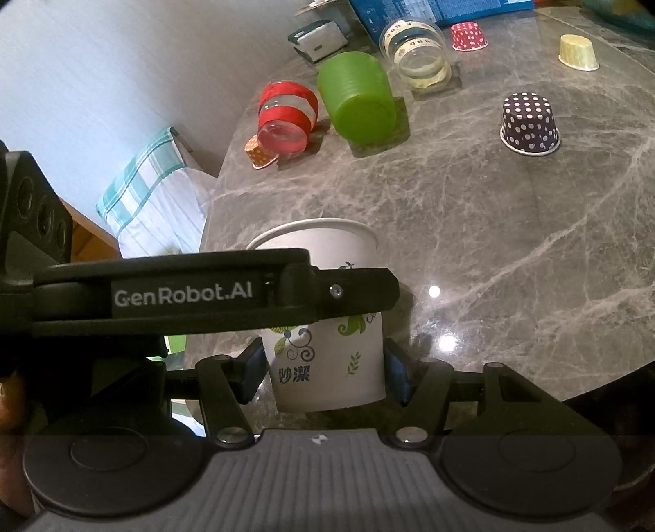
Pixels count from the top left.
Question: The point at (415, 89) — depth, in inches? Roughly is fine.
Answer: About 10 inches

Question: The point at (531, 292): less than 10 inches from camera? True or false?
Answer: True

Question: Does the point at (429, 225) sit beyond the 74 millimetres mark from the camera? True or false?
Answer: True

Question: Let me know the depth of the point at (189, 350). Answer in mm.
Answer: About 249 millimetres

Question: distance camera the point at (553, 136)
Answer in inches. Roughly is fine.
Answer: About 6 inches

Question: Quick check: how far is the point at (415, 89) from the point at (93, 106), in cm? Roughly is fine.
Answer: About 86 centimetres

